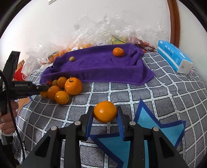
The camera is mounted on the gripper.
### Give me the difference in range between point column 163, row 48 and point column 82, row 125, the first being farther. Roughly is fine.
146 mm behind.

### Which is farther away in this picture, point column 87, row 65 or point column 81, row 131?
That's point column 87, row 65.

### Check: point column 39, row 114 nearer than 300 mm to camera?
Yes.

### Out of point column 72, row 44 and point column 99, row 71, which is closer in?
Point column 99, row 71.

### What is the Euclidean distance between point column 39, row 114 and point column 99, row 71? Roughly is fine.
Around 193 mm.

